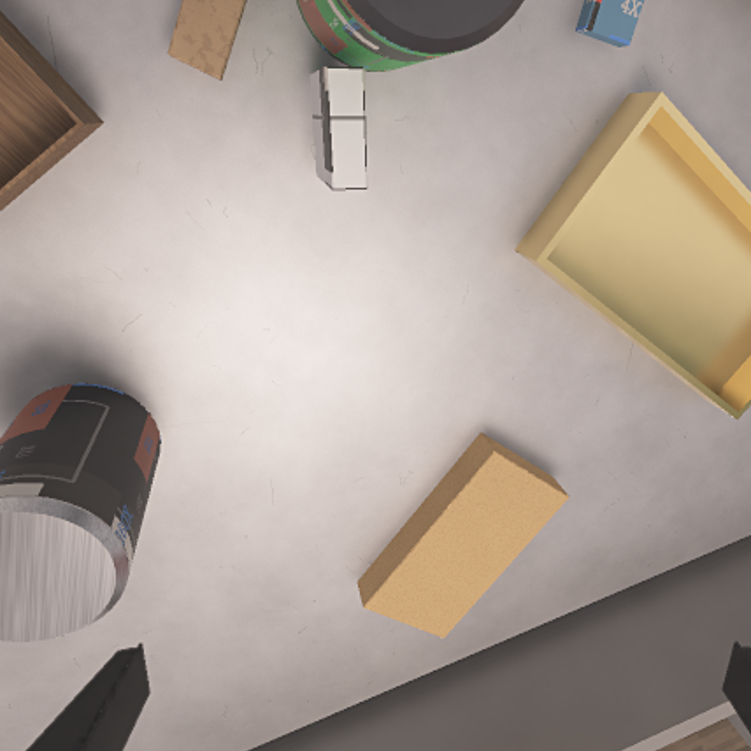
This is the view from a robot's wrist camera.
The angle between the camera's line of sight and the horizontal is 63 degrees.
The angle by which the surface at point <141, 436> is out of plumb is 0 degrees.
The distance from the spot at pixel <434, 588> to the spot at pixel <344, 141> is 0.303m.
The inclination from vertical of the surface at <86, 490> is 0 degrees.
